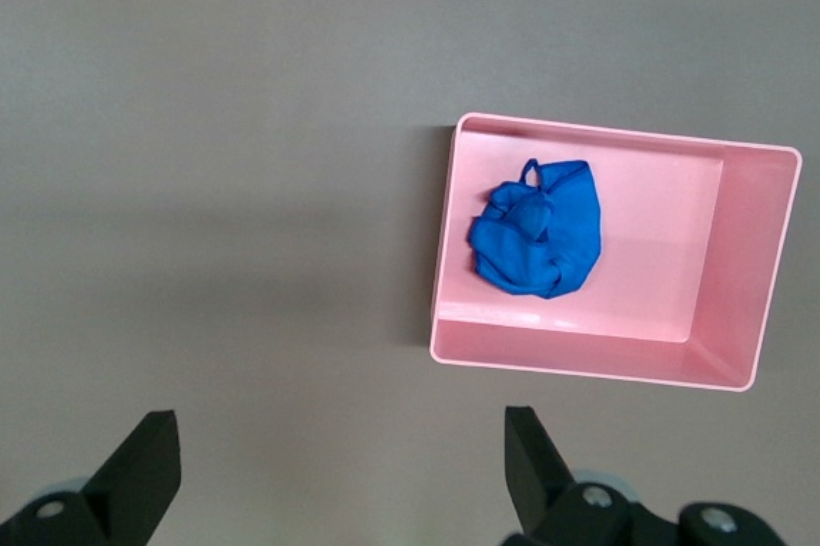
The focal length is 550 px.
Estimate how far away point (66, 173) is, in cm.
61.9
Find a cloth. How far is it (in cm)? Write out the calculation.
Position in the image: (535, 237)
Edges: (531, 293), (538, 165)
Span in the image = sqrt((538 - 531)**2 + (293 - 165)**2) = 128 px
True span ~ 14.1 cm
Depth = focal length * true span / span in the image = 550 * 14.1 / 128 = 60.6 cm
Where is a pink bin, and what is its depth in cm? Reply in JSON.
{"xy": [675, 300], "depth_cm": 63.2}
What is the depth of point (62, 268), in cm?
63.6
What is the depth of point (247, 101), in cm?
60.4
